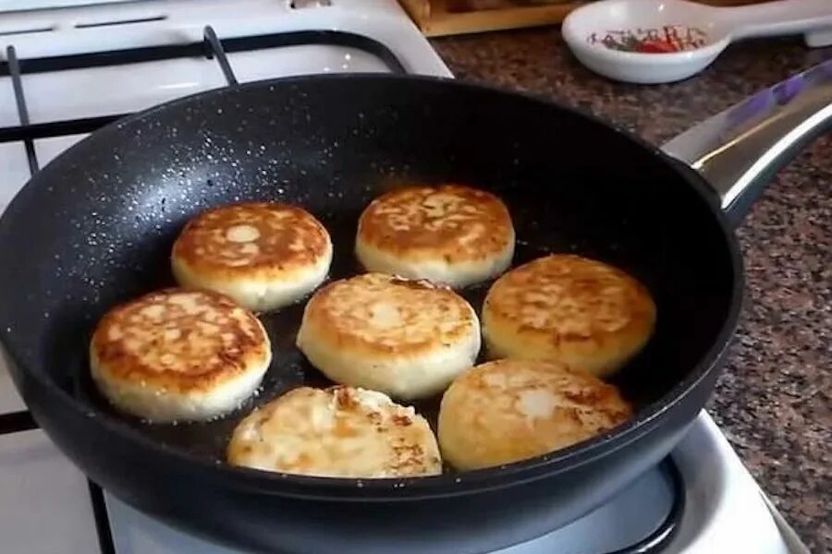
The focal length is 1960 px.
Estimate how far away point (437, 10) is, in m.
0.96
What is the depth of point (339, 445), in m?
0.65
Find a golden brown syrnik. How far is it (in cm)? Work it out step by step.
Position in the image: (336, 436)
Opposite edges: (235, 432), (434, 441)
Span in the image = sqrt((434 - 235)^2 + (441 - 432)^2) = 199 px
Actual span: about 6.7 cm
Depth = focal length * actual span / span in the image = 1960 * 6.7 / 199 = 66.0 cm
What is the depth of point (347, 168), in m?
0.83
